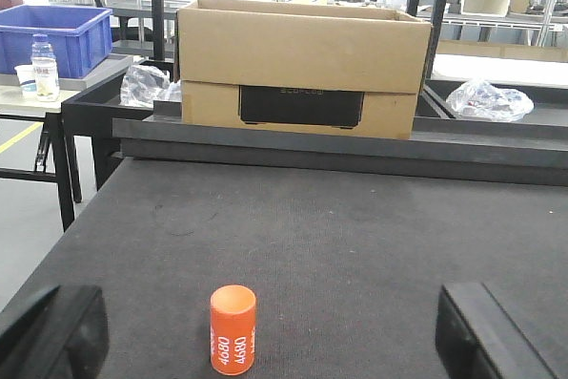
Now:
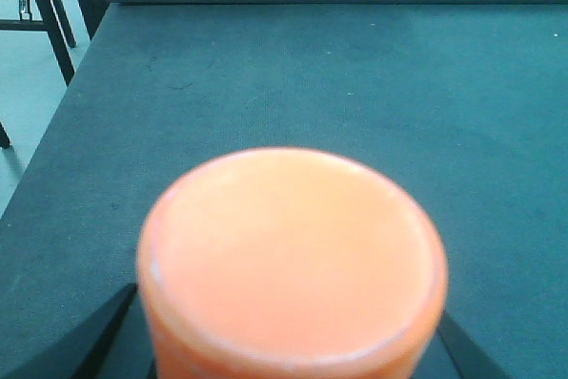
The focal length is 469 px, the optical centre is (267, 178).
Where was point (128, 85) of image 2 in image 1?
[129, 229]
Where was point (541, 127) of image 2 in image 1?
[552, 299]
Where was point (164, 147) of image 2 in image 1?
[156, 293]
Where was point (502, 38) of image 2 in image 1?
[499, 211]
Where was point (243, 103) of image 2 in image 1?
[243, 253]
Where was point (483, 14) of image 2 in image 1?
[478, 189]
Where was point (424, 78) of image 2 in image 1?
[426, 243]
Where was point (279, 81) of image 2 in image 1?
[281, 235]
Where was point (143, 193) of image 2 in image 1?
[126, 341]
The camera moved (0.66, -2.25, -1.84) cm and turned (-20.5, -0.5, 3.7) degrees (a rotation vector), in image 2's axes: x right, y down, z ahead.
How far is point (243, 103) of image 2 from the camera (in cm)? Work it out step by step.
Same point in image 1: (243, 253)
Lens distortion: small
Without the rotation = (243, 253) rotated by (20.5, 0.5, -3.7) degrees = (246, 85)
Shift in y = 85 − 103 = -18 px
Pixels from centre = 85 − 178 = -93 px
Depth = (focal length × move down − pixels from centre × move ahead) ÷ shift = (469 × (-2.25) − (-93) × (-1.84)) ÷ (-18) = (-1055.25 − 171.12) ÷ (-18) = -1226.37 ÷ (-18) = 68.1 cm
